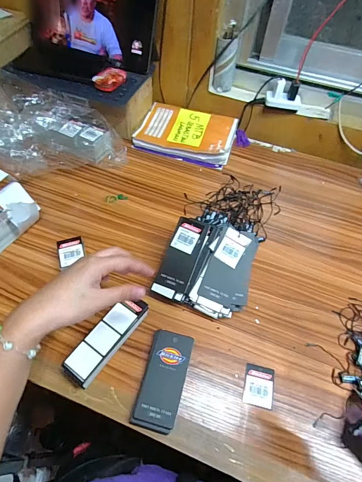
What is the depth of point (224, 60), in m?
0.604
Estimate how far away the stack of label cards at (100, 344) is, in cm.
39.7
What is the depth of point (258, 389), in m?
0.387
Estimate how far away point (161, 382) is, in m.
0.375
